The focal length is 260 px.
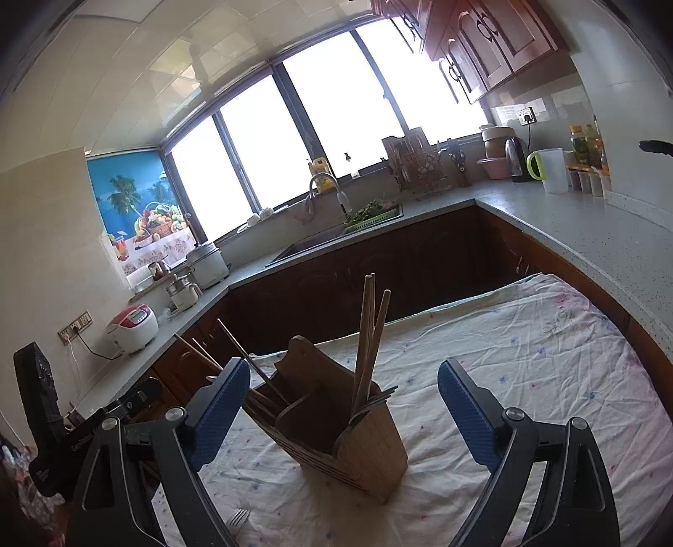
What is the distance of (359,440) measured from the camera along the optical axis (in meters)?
0.174

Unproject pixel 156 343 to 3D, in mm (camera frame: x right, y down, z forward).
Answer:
(-909, 271, 1012)

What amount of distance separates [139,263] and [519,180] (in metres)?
2.439

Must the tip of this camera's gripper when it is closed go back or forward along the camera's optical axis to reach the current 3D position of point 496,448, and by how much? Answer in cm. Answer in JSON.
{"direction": "back", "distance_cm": 7.2}

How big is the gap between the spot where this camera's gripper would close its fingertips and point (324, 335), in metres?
1.381

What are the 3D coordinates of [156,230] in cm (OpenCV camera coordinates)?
(-151.8, -47.8, 169.1)

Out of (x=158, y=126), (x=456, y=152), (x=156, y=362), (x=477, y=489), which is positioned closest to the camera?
(x=477, y=489)

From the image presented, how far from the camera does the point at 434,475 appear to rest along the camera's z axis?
0.214m

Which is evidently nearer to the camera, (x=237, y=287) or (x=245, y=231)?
(x=237, y=287)

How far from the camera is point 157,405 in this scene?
2.668ft

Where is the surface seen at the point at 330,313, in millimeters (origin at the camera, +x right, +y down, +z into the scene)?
(-62, 136, 1409)

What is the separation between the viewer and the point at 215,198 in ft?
6.632

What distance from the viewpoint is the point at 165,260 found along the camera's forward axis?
5.654 ft

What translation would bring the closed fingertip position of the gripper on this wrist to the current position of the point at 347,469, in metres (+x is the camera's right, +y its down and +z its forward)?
(0.003, 0.105, 0.038)

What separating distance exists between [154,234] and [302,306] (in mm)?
1421

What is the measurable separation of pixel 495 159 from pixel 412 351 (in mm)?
1272

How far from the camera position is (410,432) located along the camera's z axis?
0.280 meters

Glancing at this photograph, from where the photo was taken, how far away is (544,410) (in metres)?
0.206

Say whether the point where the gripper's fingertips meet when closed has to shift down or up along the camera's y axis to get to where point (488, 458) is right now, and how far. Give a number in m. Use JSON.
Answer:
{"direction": "down", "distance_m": 0.017}

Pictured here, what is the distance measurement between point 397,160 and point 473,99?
23.34 inches

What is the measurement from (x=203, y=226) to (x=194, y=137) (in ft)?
2.865

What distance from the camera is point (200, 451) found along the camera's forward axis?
2.51 inches

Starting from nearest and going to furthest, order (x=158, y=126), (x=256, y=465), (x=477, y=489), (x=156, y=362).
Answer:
(x=477, y=489), (x=256, y=465), (x=156, y=362), (x=158, y=126)

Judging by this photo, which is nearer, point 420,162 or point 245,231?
point 420,162

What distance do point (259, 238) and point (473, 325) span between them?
5.906 feet

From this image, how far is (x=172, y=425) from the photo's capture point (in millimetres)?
64

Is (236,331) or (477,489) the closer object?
(477,489)
